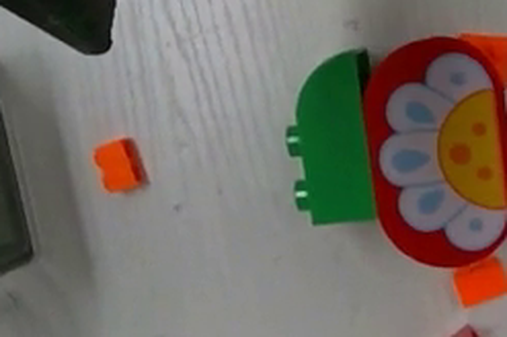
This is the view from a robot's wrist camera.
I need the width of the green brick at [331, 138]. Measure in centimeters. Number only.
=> 2.3
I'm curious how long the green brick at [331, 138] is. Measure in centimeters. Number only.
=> 4.5
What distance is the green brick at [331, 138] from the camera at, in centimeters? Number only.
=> 22.5
